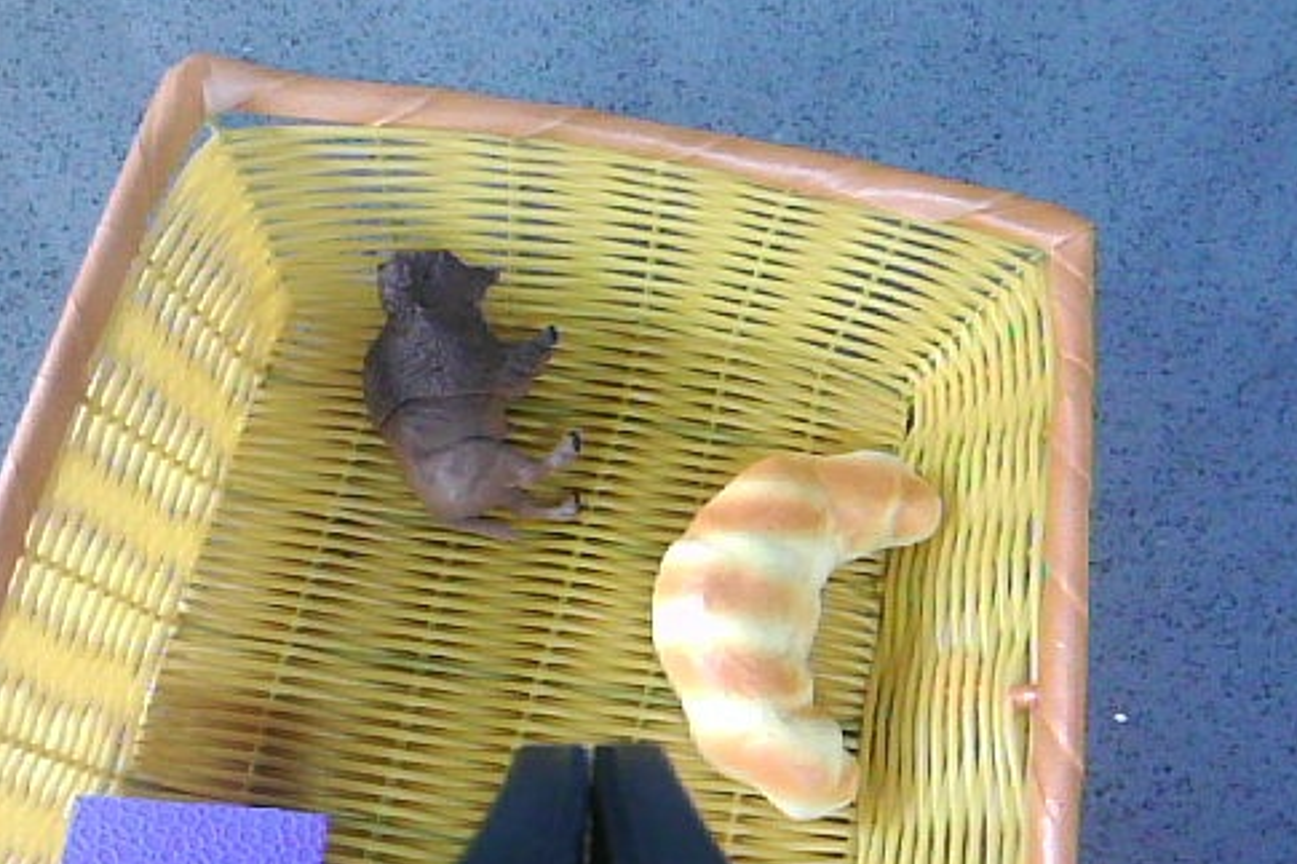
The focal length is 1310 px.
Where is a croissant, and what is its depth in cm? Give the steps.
Position in the image: (736, 611)
Edges: (728, 774), (826, 457)
Size in the image = √((826 − 728)² + (774 − 457)²) = 332 px
Real size ≈ 9.8 cm
Distance from the camera = focal length × real size ÷ size in the image = 1310 × 9.8 ÷ 332 = 38.7 cm
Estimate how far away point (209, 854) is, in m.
0.320
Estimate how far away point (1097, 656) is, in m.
0.420
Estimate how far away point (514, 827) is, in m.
0.095
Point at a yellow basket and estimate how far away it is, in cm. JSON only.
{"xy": [212, 603], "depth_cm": 40.1}
